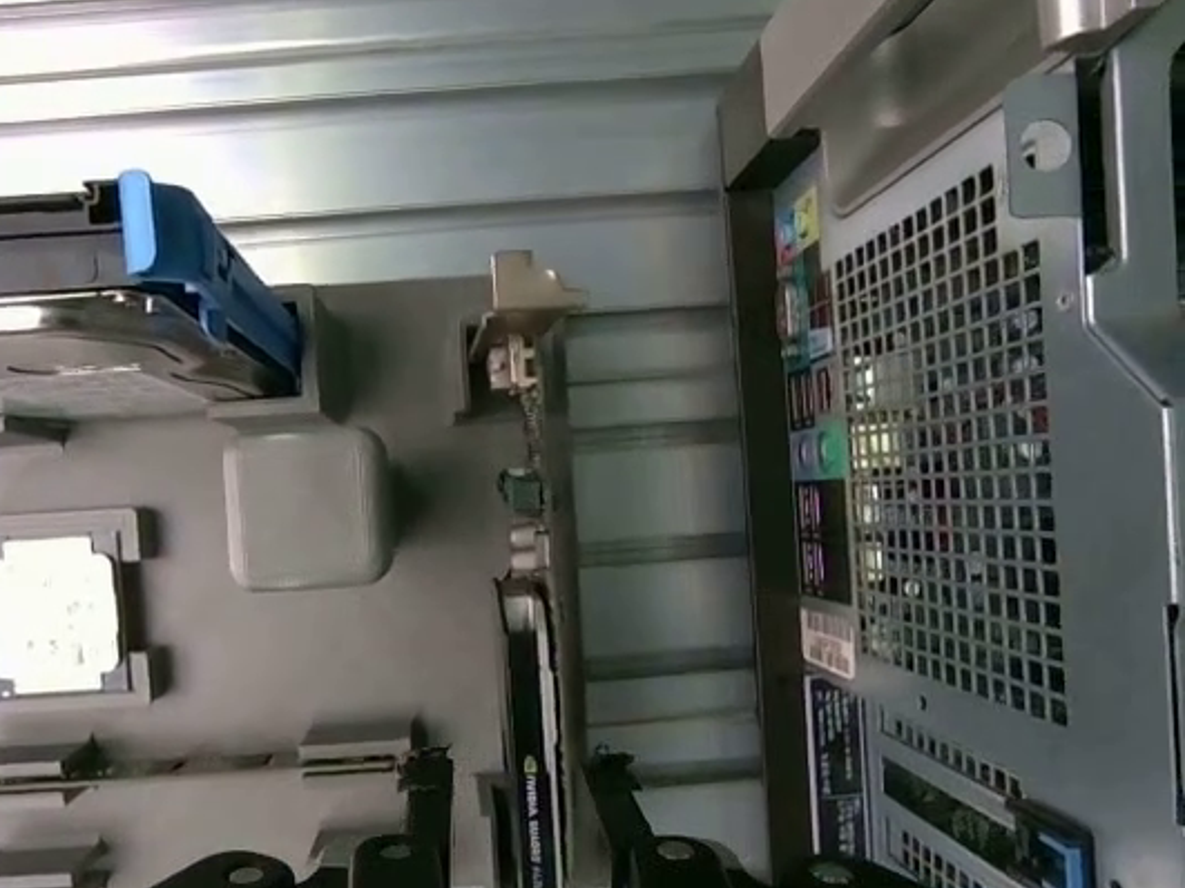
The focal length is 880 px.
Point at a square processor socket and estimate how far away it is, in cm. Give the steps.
Position in the image: (56, 572)
Endpoints: (55, 513), (68, 705)
Size in pixels = sqrt((68 - 55)**2 + (705 - 513)**2) = 192 px
Physical size ~ 6.2 cm
Depth = focal length * physical size / size in pixels = 880 * 6.2 / 192 = 28.4 cm
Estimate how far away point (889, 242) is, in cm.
21.4
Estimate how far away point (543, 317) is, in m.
0.19
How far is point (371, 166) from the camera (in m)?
0.30
